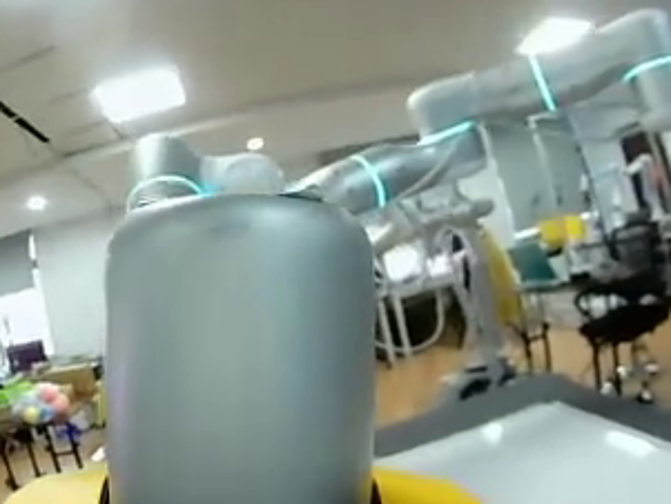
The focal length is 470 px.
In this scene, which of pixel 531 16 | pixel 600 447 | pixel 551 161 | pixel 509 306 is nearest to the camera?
pixel 600 447

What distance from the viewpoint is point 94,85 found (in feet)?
8.878

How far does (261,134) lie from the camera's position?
14.686 ft

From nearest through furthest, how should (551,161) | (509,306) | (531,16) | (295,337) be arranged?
(295,337) < (509,306) < (531,16) < (551,161)

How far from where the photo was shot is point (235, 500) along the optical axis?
66 mm

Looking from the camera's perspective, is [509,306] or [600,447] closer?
[600,447]

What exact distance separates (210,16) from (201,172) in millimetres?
2317

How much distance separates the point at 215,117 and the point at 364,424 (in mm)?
4148

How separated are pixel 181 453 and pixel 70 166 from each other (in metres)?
4.295

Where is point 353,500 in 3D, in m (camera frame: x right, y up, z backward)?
(0.005, -0.044, -0.076)

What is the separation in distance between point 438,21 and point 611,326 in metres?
2.444

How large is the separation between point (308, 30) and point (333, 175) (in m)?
2.670

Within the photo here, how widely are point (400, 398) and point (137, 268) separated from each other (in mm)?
3384

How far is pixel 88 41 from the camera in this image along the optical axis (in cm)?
220.7

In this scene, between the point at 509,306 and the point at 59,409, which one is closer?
the point at 59,409

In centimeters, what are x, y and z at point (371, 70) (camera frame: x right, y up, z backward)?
(35.0, 156.2, -387.9)

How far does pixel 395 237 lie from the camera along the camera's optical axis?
5.556 ft

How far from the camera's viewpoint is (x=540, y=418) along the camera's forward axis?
0.643 meters

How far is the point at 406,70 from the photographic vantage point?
405.8cm

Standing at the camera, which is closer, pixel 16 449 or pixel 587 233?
pixel 16 449

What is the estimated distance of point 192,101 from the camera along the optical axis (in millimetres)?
3486

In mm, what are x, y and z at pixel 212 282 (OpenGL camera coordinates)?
(-19, -5, -71)

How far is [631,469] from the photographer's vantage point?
406 millimetres
